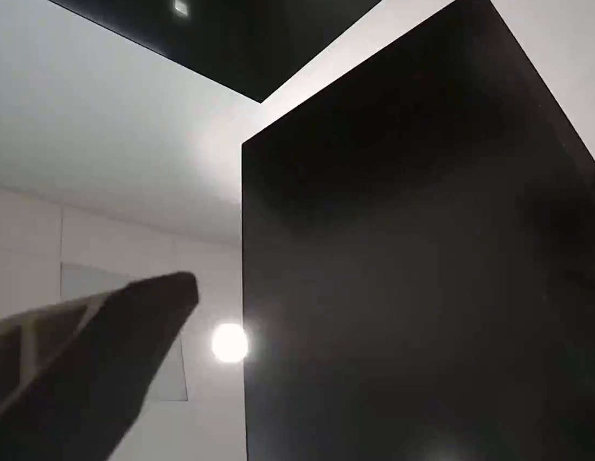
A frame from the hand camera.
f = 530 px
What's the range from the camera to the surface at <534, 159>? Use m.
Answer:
0.393 metres
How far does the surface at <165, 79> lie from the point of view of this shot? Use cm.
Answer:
190.3 centimetres
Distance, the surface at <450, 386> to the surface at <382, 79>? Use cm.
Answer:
32.2 centimetres
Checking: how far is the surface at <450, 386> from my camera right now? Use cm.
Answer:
37.0 centimetres
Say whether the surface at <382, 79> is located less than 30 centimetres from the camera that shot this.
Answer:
no
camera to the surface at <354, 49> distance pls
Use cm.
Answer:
195.0 centimetres
